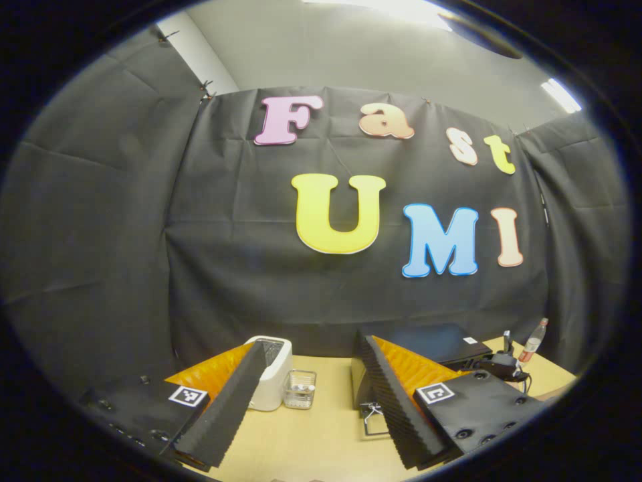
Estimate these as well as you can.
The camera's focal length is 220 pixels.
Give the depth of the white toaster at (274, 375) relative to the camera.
373 mm
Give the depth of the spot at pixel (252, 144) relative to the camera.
790 mm
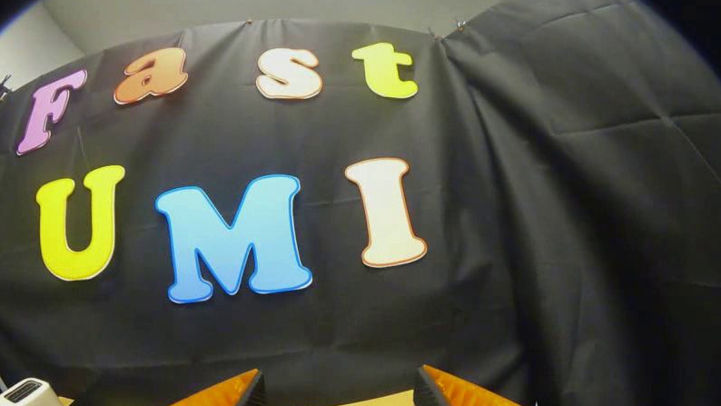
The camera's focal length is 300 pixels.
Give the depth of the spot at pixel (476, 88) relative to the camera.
852 mm
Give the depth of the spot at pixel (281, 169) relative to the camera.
661 mm
